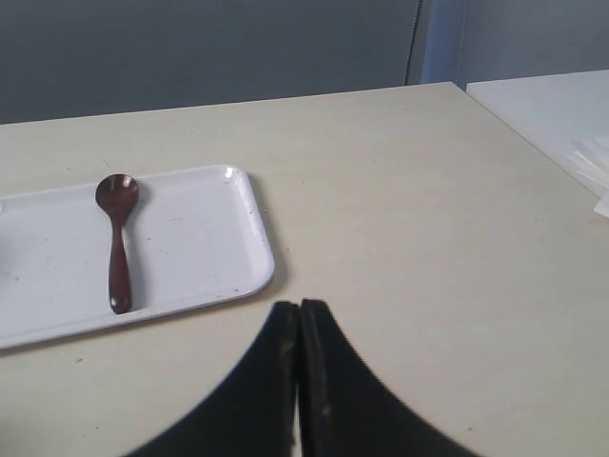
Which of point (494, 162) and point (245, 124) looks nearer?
point (494, 162)

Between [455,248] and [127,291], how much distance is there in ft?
0.866

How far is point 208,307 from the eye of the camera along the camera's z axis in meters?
0.349

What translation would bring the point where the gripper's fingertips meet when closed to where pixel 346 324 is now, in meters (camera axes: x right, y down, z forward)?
(0.031, 0.050, 0.213)

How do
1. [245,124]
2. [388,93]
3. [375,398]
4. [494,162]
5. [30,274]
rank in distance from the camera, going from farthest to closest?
1. [388,93]
2. [245,124]
3. [494,162]
4. [30,274]
5. [375,398]

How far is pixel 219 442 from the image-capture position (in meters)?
0.061

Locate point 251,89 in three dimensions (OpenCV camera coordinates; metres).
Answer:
(-0.097, -0.226, 0.887)

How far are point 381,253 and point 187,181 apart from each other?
214mm

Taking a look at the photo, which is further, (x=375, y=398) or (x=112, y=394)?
(x=112, y=394)

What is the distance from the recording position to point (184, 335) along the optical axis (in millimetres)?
328

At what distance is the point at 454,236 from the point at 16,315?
34.9cm

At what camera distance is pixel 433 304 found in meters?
0.346

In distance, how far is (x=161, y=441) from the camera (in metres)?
0.062

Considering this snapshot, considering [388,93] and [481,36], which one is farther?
[481,36]

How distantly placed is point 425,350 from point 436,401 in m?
0.036

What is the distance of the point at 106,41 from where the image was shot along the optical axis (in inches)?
30.22

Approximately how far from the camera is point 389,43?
0.928 metres

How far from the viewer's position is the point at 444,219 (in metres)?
0.427

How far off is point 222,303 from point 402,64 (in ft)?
2.488

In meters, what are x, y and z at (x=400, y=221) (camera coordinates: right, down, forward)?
(0.088, 0.011, 0.426)

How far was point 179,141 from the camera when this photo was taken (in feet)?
1.827

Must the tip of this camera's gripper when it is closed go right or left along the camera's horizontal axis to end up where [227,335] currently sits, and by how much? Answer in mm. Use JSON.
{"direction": "left", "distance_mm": 52}

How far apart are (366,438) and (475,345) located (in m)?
0.282

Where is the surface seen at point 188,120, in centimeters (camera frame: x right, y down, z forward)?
(-14.6, -11.3, 60.1)

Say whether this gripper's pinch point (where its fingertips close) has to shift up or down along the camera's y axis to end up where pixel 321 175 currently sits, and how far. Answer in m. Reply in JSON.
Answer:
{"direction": "up", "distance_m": 0.067}

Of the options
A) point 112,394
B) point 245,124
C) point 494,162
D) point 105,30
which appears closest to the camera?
point 112,394

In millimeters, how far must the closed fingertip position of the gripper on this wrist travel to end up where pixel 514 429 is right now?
215
